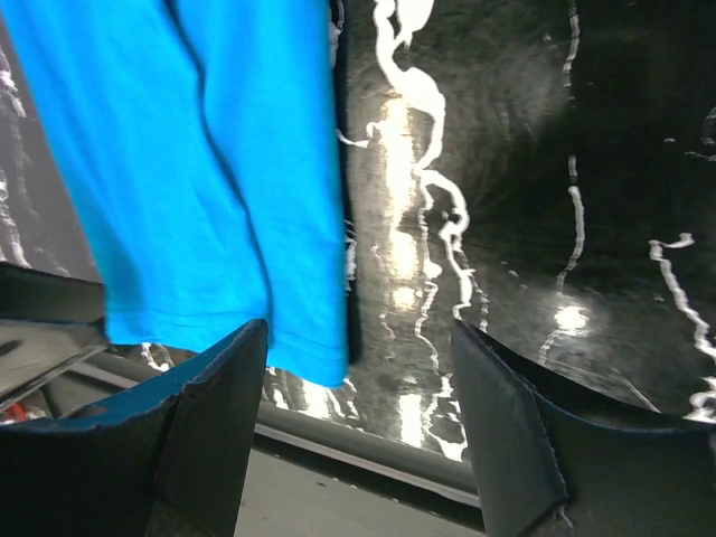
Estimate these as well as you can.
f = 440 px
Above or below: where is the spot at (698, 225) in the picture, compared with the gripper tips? Above.
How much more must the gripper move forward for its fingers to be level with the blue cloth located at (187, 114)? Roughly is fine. 0.11 m.
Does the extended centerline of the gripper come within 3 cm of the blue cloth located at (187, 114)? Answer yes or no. No.
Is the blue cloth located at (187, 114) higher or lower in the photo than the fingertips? Higher.
